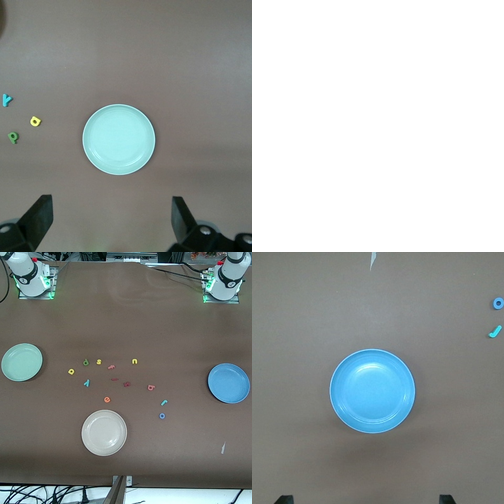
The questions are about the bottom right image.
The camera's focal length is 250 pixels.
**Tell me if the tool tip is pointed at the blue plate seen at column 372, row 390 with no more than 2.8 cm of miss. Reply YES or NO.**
NO

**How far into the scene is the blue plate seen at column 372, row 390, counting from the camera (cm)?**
~58.7 cm

